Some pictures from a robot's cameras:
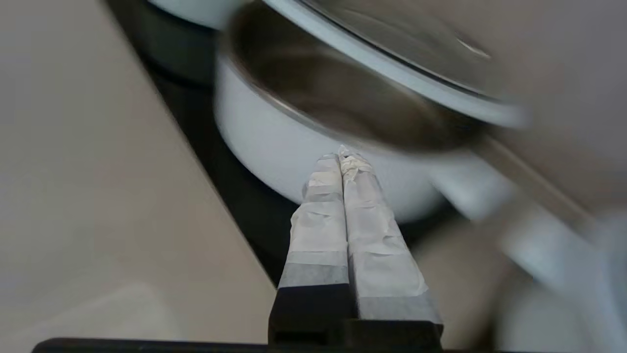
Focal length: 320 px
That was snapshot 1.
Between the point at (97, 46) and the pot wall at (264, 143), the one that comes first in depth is the pot wall at (264, 143).
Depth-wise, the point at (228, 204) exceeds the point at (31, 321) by 4.2 inches.
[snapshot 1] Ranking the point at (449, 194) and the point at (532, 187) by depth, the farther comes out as the point at (532, 187).
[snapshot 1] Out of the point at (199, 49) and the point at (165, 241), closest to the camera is the point at (165, 241).
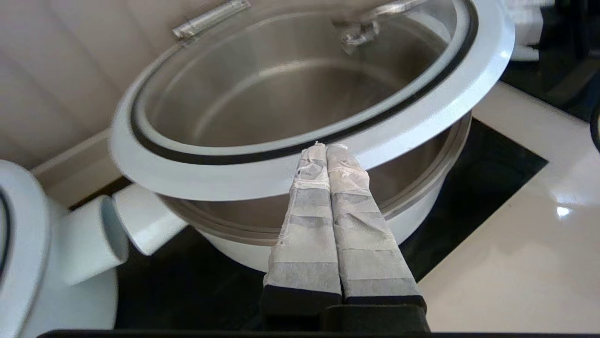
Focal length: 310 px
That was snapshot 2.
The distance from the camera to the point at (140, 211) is 10.5 inches.
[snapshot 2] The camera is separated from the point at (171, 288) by 12.4 inches.
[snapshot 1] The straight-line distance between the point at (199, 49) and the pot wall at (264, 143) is 10.9 inches.
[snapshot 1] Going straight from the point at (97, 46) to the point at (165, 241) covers 12.8 inches.
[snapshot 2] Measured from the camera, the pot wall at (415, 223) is 11.1 inches away.
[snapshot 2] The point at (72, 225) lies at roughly 10.5 inches from the camera.
